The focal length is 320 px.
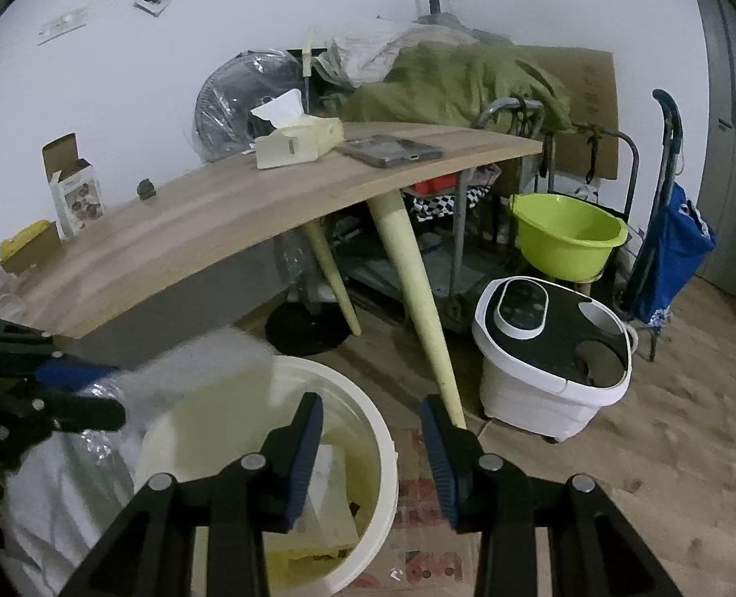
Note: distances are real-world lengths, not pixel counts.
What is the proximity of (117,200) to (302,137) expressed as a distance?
0.778 meters

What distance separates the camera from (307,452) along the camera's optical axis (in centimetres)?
8.8

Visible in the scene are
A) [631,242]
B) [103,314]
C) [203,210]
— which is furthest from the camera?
[631,242]

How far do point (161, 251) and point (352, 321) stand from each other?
896mm

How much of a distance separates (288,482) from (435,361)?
1.738ft

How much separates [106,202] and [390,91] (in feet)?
2.870

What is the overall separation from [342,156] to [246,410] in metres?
0.321

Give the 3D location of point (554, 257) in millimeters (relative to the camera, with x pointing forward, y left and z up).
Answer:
(796, -533, 125)

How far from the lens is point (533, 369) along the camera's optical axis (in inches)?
21.57

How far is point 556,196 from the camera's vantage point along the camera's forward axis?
0.958 meters

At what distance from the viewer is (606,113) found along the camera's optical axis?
1.069 meters

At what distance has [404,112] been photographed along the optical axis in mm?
646

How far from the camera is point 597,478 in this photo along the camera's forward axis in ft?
1.924

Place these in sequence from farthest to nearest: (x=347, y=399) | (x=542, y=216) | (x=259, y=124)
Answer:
(x=542, y=216)
(x=259, y=124)
(x=347, y=399)

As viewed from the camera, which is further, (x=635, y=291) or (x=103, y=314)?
(x=635, y=291)

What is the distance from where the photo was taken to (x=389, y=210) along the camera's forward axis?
39.6cm

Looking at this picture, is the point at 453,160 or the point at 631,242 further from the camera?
the point at 631,242

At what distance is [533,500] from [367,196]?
0.851 feet

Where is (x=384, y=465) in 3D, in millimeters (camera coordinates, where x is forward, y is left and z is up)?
(206, -12, -120)

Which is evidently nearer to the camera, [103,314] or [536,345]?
[103,314]

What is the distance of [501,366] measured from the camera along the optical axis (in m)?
0.593

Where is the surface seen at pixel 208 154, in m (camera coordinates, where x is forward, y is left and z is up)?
(0.855, 0.507, 0.471)

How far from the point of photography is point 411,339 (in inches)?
44.00
